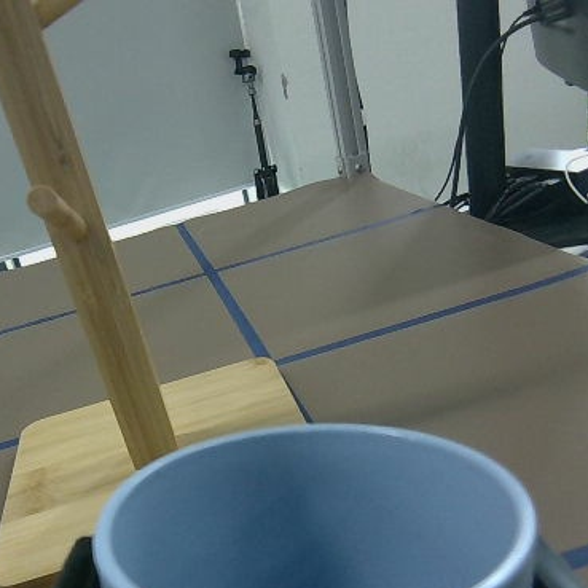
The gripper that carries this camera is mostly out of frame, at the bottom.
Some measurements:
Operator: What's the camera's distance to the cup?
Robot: 16.7 cm
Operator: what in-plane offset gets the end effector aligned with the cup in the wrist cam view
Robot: 0.2 cm right and 0.9 cm down
